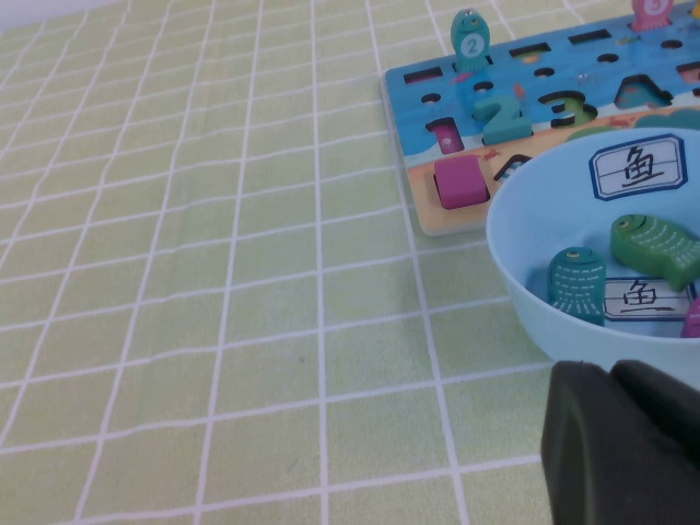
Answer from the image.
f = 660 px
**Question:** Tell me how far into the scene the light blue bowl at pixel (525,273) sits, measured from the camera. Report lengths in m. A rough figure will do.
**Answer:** 0.32 m

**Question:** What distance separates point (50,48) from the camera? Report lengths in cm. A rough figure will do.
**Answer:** 76 cm

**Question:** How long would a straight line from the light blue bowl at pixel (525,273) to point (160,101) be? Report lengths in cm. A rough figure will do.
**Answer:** 41 cm

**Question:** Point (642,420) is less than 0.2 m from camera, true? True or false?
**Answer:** true

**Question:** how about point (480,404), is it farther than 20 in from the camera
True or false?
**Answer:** false

